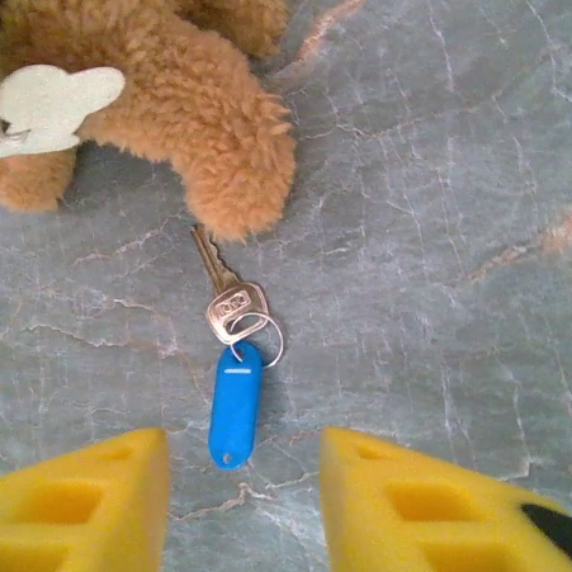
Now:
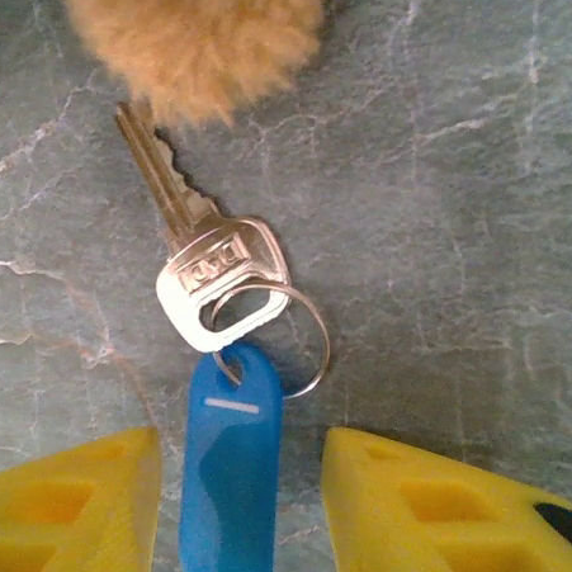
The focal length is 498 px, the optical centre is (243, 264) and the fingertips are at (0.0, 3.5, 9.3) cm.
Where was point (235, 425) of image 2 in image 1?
[238, 381]
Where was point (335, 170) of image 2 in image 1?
[289, 264]
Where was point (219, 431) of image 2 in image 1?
[230, 386]
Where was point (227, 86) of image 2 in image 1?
[243, 227]
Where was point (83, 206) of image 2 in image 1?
[168, 272]
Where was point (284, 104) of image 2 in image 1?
[269, 234]
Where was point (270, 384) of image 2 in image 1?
[256, 361]
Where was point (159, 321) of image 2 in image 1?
[204, 332]
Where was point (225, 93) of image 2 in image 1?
[242, 229]
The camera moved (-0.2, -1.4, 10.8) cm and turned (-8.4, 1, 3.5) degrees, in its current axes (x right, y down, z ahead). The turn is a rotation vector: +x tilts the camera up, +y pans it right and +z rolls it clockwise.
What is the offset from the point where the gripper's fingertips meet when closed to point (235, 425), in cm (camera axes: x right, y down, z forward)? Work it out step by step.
Same point in image 1: (238, 381)
Lens distortion: small
Without the rotation = (238, 381) rotated by (8.4, -1, -3.5) degrees = (234, 306)
Disparity in y = 306 - 425 = -119 px
Pixels from centre = 306 - 264 = 42 px
Depth = (focal length × move down - pixels from centre × move ahead) / disparity = (498 × (-1.4) - 42 × 10.8) / (-119) = (-697.2 - 453.6) / (-119) = -1150.8 / (-119) = 9.7 cm
Right of the camera = (x - centre x) × depth / focal length = (235 - 243) × 9.7 / 498 = -0.2 cm
Down from the camera = (y - centre y) × depth / focal length = (425 - 264) × 9.7 / 498 = 3.1 cm
From the fingertips = (right, down, depth) - fingertips = (-0.2, 3.1, 9.7) - (0.0, 3.5, 9.3) = (-0.2, -0.4, 0.4) cm
Between the fingers? yes
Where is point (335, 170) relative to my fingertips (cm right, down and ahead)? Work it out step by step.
Same point in image 1: (289, 264)
Lens distortion: small
Without the rotation = (289, 264) rotated by (8.4, -1, -3.5) degrees = (278, 188)
Disparity in x = 278 - 335 = -57 px
Pixels from centre = 278 - 243 = 35 px
Depth = (focal length × move right - pixels from centre × move ahead) / disparity = (498 × (-0.2) - 35 × 10.8) / (-57) = (-99.6 - 378) / (-57) = -477.6 / (-57) = 8.4 cm
Right of the camera = (x - centre x) × depth / focal length = (335 - 243) × 8.4 / 498 = 1.6 cm
Down from the camera = (y - centre y) × depth / focal length = (170 - 264) × 8.4 / 498 = -1.6 cm
From the fingertips = (right, down, depth) - fingertips = (1.6, -1.6, 8.4) - (0.0, 3.5, 9.3) = (1.6, -5.1, -0.9) cm
Between the fingers? no
